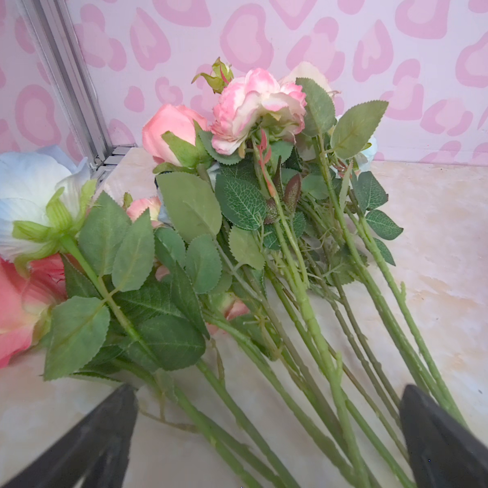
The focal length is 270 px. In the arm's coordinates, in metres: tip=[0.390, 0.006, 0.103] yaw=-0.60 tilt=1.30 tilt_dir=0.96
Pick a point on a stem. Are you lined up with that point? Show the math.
Stem: pixel (241, 419)
Where the gripper would land if it went straight down: (260, 460)
Error right in the image ≈ -0.011 m
Error up in the image ≈ 0.017 m
Image right, in the arm's axes = (cos(yaw), sin(yaw)) = (cos(-0.60), sin(-0.60)) = (0.825, -0.565)
Image up, in the arm's axes = (-sin(yaw), cos(yaw)) = (0.565, 0.825)
Move = error right × image right + error up × image up = -0.011 × (0.825, -0.565) + 0.017 × (0.565, 0.825) = (0.001, 0.020) m
Goal = tip + move = (0.390, 0.006) + (0.001, 0.020) = (0.391, 0.026) m
Length of the move = √(0.001² + 0.020²) = 0.02002 m
Lined up (within 0.02 m)? 0.02002 ≥ 0.02, so no
